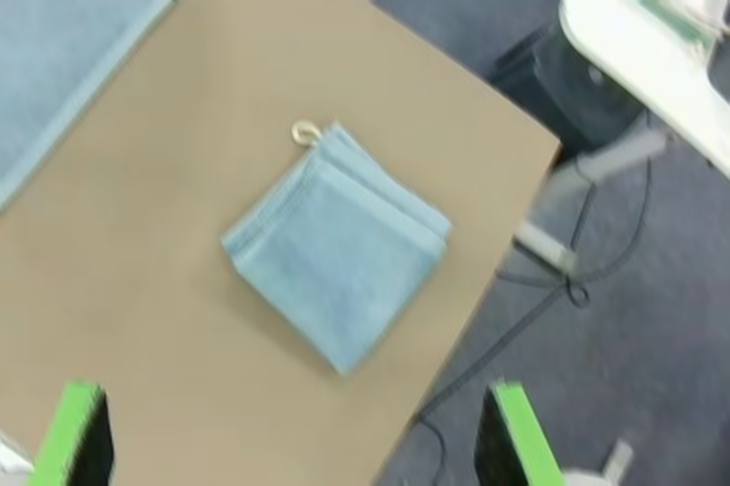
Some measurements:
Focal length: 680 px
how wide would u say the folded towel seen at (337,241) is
0.172 meters

